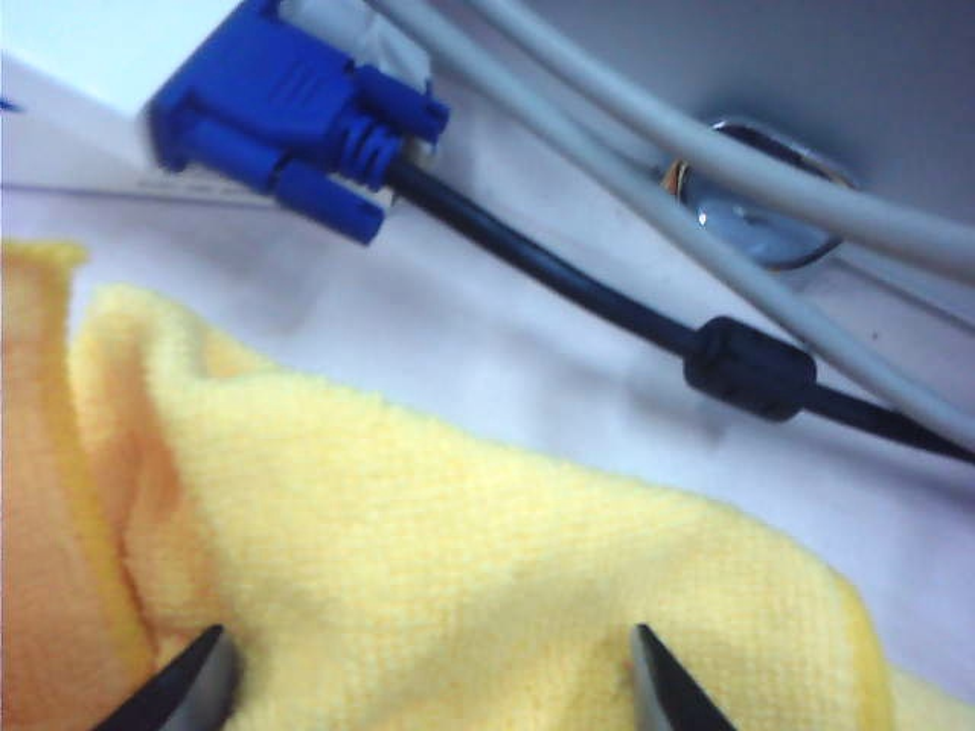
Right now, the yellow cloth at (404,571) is 0.9 centimetres from the gripper tips.
